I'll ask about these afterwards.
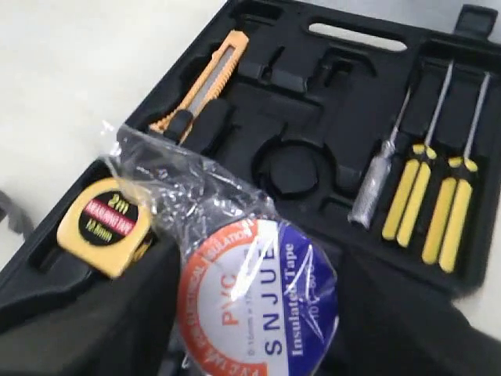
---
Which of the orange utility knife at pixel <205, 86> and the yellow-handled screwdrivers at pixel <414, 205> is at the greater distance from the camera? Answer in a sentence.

The orange utility knife sits farther back.

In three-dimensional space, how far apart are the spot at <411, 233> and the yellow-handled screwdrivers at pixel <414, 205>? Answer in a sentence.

The distance is about 21 mm.

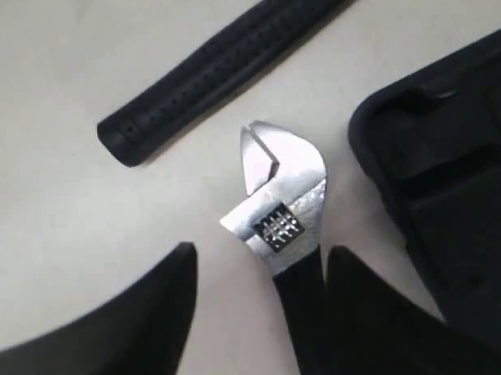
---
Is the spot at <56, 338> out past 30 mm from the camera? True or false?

True

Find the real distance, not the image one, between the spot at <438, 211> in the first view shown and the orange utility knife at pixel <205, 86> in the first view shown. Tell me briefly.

About 202 mm apart.

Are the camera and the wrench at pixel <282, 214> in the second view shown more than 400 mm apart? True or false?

False

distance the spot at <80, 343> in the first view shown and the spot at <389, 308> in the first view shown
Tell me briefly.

Best guess: 64 mm.

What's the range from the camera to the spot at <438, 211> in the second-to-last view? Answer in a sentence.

I'd say 254 mm.

